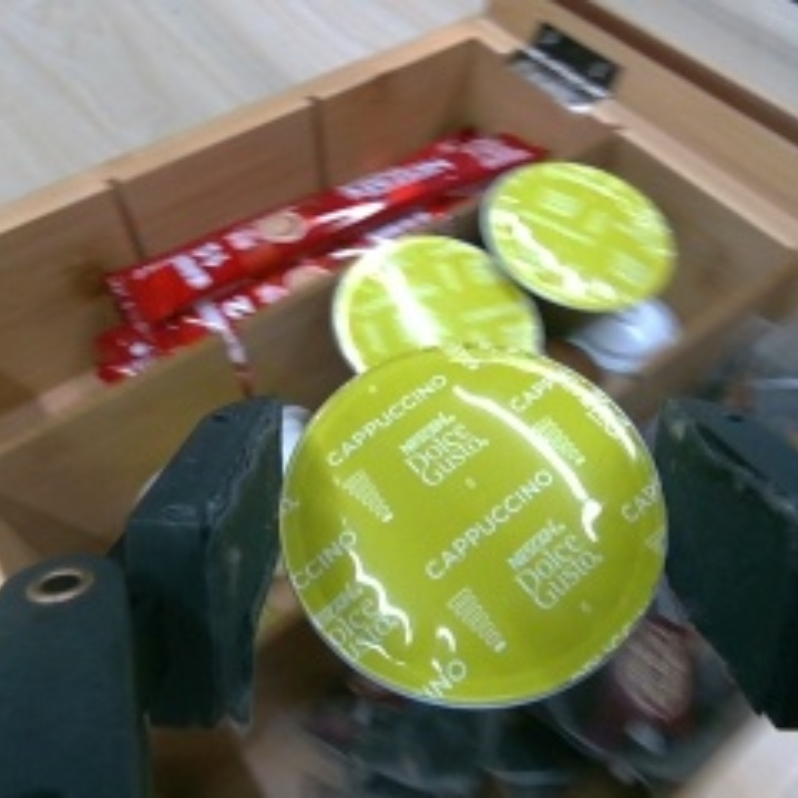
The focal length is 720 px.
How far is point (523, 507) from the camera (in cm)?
8.8
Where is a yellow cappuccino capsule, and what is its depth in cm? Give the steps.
Location: (427, 294)
Edge pixels: (332, 310), (517, 289)
Span in pixels = sqrt((517 - 332)^2 + (310 - 289)^2) = 186 px
Actual span ≈ 5.0 cm
Depth = focal length * actual span / span in pixels = 720 * 5.0 / 186 = 19.4 cm
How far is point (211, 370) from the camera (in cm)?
18.3
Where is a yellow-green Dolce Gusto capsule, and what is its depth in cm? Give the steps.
Location: (477, 507)
Edge pixels: (284, 527), (663, 527)
Span in pixels = 663 - 284 = 379 px
Actual span ≈ 4.7 cm
Depth = focal length * actual span / span in pixels = 720 * 4.7 / 379 = 8.9 cm
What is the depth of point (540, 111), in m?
0.248
